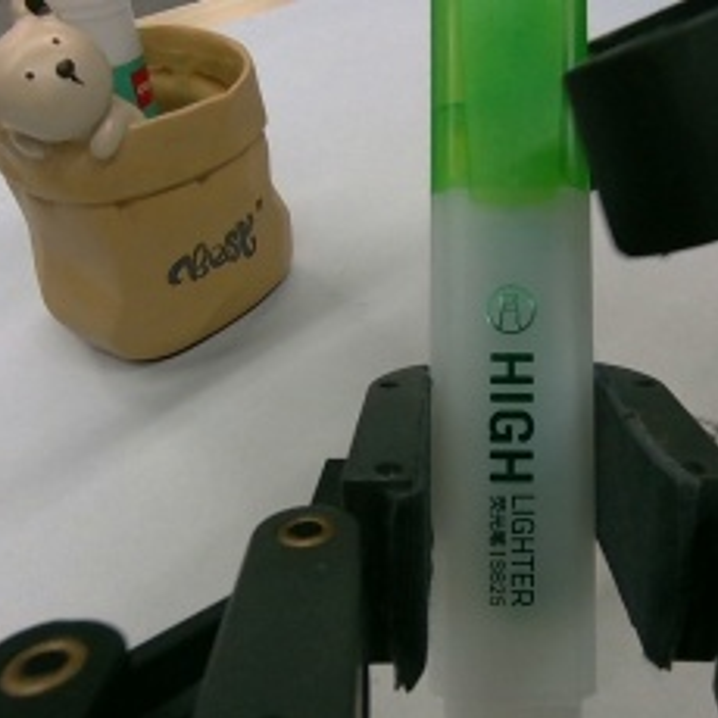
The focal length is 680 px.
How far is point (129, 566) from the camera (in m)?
0.177
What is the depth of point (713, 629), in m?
0.073
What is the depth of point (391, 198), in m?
0.291
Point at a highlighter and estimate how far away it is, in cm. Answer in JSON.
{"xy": [513, 304], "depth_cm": 8.4}
